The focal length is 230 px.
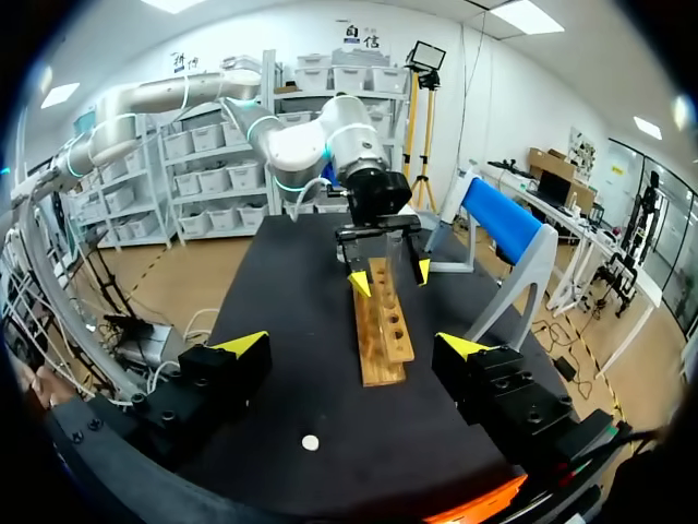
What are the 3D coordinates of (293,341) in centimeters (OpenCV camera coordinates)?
(-10.9, 15.9, 39.2)

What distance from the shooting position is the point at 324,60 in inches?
55.53

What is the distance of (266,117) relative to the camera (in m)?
0.474

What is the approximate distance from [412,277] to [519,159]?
319.9cm

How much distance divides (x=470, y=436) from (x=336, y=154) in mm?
502

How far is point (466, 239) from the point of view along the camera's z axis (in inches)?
92.68

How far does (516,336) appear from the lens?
326 millimetres

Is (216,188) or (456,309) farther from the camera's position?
(216,188)

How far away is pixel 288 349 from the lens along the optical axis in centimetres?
37.6

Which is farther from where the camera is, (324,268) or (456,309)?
(324,268)

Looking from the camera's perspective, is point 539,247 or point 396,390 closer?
point 539,247

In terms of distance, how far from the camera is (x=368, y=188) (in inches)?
11.54

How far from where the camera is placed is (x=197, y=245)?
209.5 centimetres

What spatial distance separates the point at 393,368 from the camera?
33.3 cm

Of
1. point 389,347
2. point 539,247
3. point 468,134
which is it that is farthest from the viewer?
point 468,134

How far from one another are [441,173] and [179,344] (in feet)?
9.516

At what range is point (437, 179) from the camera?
99.23 inches

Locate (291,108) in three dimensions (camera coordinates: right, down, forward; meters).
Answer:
(-0.604, -1.436, 1.884)

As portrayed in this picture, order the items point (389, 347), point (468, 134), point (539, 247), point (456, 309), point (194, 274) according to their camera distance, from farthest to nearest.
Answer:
1. point (468, 134)
2. point (194, 274)
3. point (456, 309)
4. point (389, 347)
5. point (539, 247)

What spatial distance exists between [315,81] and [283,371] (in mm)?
2020

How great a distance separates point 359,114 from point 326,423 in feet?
1.698

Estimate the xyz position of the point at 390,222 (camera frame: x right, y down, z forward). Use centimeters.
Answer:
(5.6, -4.8, 33.7)

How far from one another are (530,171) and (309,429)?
3.743 metres
